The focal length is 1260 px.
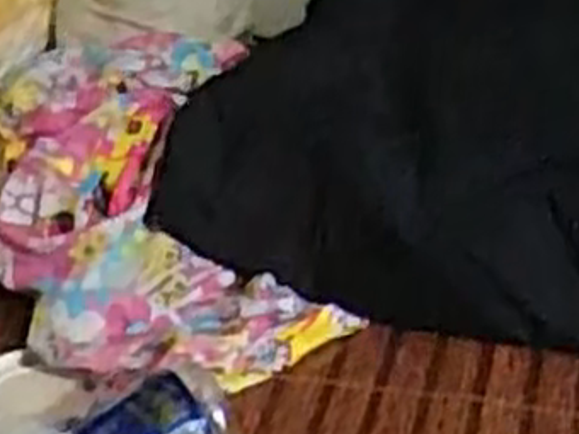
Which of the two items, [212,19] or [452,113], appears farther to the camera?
[212,19]

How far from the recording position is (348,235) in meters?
0.794

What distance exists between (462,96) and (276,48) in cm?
16.3

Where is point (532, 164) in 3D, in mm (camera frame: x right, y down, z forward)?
(149, -32, 771)

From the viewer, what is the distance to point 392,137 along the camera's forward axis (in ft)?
2.665

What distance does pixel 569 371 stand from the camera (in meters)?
0.747

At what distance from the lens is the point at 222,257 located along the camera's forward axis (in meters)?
0.820

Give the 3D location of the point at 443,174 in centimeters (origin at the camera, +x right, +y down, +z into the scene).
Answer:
(9.7, -2.7, 79.2)

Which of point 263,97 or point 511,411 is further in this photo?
point 263,97

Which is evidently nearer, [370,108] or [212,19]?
[370,108]

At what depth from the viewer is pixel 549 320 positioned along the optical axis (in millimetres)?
779

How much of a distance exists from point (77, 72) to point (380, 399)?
1.011 ft

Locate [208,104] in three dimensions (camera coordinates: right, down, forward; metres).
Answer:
(-0.055, -0.077, 0.859)

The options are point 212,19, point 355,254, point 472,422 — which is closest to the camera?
point 472,422

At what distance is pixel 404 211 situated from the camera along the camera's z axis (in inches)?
31.11

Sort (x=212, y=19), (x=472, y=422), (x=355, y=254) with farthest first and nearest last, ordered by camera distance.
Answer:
1. (x=212, y=19)
2. (x=355, y=254)
3. (x=472, y=422)

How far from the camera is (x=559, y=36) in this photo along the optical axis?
80.5 centimetres

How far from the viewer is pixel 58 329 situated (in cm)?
76.6

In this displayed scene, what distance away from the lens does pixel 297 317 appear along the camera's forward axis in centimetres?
77.9

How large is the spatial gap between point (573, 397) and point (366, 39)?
286mm

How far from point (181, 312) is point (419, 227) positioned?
15.8 centimetres

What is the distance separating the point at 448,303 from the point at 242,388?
0.457 ft

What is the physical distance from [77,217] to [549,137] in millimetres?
305
